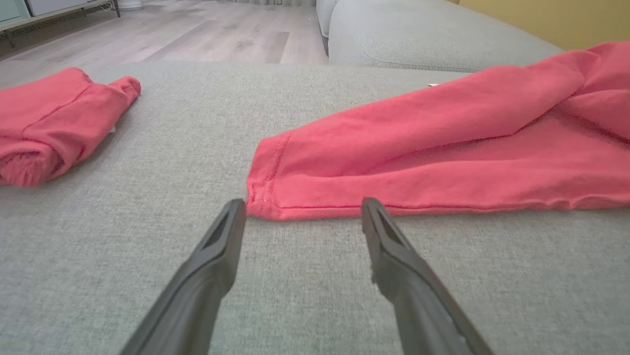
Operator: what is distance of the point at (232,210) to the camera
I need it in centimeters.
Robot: Looks like 9.5 cm.
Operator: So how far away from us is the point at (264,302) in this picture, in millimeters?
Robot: Maybe 139 mm.
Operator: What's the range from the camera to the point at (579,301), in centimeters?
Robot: The point at (579,301) sits about 14.8 cm away.
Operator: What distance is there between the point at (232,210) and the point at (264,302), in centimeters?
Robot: About 6.6 cm, straight-line.
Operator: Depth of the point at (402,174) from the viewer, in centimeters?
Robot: 18.4 cm, roughly.
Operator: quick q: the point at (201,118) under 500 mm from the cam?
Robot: Yep
